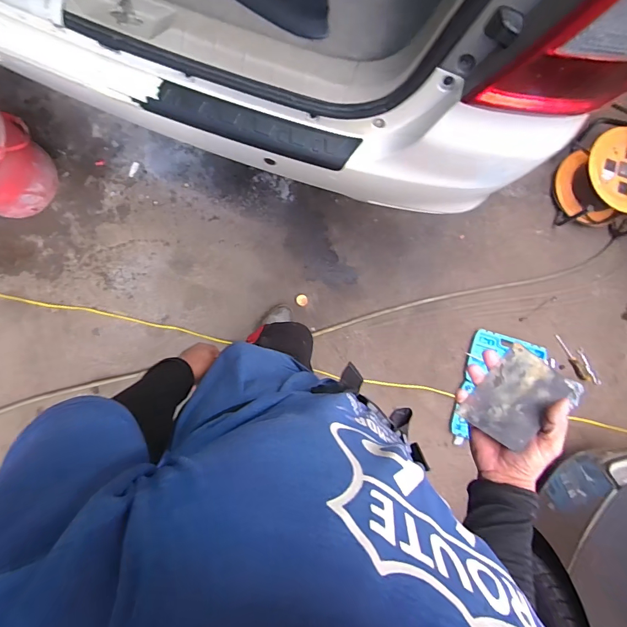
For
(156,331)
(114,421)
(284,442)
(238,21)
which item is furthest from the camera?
(156,331)

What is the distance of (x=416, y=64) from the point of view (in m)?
0.599

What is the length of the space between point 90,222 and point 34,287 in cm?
29.3

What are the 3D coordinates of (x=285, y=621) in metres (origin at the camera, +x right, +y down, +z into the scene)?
(-0.010, 0.109, 0.137)

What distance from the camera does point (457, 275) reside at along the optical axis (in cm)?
146.4

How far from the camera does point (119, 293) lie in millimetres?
1361

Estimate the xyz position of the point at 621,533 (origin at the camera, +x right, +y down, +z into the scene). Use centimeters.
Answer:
(79.1, 56.5, 99.2)

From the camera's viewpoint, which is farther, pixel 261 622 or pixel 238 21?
pixel 238 21

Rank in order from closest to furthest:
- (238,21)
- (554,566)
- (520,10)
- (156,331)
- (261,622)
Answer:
(261,622), (520,10), (238,21), (554,566), (156,331)

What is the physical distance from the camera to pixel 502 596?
214 mm

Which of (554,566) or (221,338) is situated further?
(221,338)

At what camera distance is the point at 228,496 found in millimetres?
181

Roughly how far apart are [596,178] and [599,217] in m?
0.169

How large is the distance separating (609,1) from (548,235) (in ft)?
4.175

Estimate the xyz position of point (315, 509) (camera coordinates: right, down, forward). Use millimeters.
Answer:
(1, 94, 185)

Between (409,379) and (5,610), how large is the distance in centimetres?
140.5

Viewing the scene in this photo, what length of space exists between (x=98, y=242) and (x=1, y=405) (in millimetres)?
651

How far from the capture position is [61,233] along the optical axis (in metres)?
1.371

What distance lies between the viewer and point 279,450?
227 millimetres

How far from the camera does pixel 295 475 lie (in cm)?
20.7

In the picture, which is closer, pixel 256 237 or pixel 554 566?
pixel 554 566

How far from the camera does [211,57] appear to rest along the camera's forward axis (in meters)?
0.670

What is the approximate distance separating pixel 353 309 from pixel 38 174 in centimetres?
112.9
